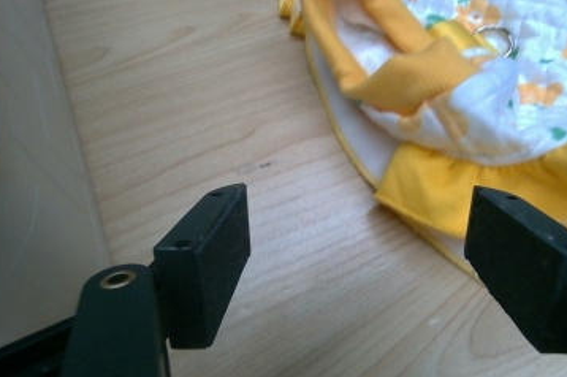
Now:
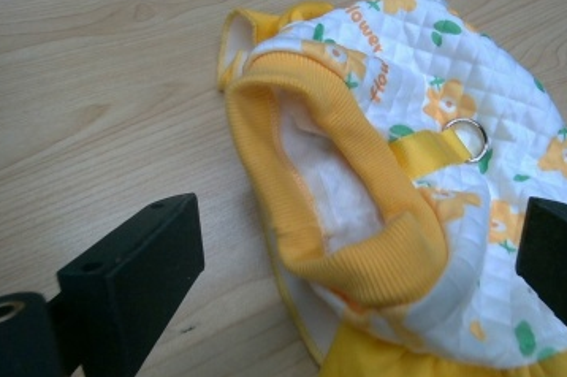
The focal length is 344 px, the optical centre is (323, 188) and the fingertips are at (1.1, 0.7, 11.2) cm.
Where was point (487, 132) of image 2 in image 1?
[511, 34]
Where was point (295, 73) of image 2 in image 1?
out of view
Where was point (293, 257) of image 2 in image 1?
[353, 84]
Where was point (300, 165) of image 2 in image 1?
[352, 50]
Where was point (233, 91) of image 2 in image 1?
out of view
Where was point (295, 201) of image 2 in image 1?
[351, 59]
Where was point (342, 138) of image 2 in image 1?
[388, 20]
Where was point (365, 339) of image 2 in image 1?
[416, 150]
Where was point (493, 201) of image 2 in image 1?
[522, 84]
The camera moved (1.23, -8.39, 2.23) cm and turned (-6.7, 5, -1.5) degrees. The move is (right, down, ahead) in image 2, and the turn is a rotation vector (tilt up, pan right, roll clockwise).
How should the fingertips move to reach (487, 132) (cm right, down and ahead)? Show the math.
Match in image 1: (511, 34)
Lens distortion: small
With the camera's turn undone = (511, 34) rotated by (6.7, -5, 1.5) degrees = (488, -4)
Disparity in y = -4 − 132 = -136 px
Pixels from centre = -4 − 188 = -192 px
Depth = (focal length × move down − pixels from centre × move ahead) / disparity = (344 × (-8.39) − (-192) × 2.23) / (-136) = (-2886.16 − (-428.16)) / (-136) = -2458 / (-136) = 18.1 cm
Right of the camera = (x − centre x) × depth / focal length = (487 − 323) × 18.1 / 344 = 8.6 cm
Down from the camera = (y − centre y) × depth / focal length = (132 − 188) × 18.1 / 344 = -2.9 cm
From the fingertips = (right, down, depth) − fingertips = (8.6, -2.9, 18.1) − (1.1, 0.7, 11.2) = (7.5, -3.6, 6.9) cm
Between the fingers? no
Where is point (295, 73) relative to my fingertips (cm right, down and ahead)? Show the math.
Match in image 1: out of view, so can't triangulate
Depth by eye ≈ 13.0 cm
Right of the camera = (x − centre x) × depth / focal length = (295 − 323) × 13.0 / 344 = -1.1 cm
Down from the camera = (y − centre y) × depth / focal length = (73 − 188) × 13.0 / 344 = -4.3 cm
From the fingertips = (right, down, depth) − fingertips = (-1.1, -4.3, 13.0) − (1.1, 0.7, 11.2) = (-2.2, -5.0, 1.8) cm
Between the fingers? no
